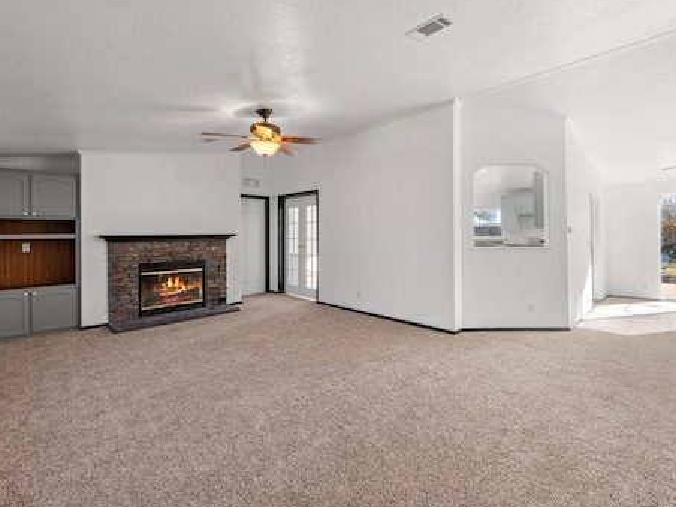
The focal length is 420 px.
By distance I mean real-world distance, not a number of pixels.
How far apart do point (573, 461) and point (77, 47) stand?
4.11 m

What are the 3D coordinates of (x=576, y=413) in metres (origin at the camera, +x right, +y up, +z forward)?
(1.61, -1.08, 2.83)

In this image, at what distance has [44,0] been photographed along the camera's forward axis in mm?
2355

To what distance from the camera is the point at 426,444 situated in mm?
2444

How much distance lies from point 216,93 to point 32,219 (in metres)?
3.58

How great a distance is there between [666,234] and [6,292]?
11326mm

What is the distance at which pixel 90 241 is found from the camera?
6.08 m

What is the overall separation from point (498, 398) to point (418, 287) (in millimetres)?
2342

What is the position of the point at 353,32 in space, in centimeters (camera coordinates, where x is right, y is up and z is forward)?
(11, 156, 287)

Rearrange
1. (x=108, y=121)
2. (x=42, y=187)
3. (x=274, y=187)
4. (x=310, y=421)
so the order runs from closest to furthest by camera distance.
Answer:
(x=310, y=421), (x=108, y=121), (x=42, y=187), (x=274, y=187)

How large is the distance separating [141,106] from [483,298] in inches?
175

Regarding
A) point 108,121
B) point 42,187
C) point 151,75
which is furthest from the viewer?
point 42,187

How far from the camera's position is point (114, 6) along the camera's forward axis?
8.07ft

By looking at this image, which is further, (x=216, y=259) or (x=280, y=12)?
(x=216, y=259)

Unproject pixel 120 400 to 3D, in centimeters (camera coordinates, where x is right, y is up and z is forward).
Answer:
(-166, -111, 325)

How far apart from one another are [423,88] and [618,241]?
276 inches

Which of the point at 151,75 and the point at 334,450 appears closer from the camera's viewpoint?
the point at 334,450

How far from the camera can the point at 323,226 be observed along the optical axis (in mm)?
6965

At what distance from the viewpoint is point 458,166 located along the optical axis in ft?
16.2

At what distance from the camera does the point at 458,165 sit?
494 cm

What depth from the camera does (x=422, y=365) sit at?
3.87 meters

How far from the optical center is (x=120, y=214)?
20.6ft

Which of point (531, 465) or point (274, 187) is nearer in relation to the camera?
point (531, 465)
